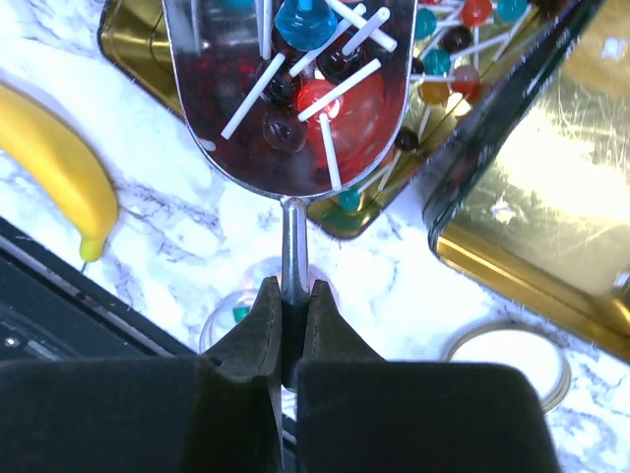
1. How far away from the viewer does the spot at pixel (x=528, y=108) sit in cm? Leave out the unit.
17.0
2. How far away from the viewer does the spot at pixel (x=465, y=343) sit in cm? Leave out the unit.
27.4
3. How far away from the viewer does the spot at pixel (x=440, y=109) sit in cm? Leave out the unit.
21.8
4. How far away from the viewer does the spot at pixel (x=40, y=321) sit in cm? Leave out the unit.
34.9
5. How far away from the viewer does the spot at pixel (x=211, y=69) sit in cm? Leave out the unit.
10.5
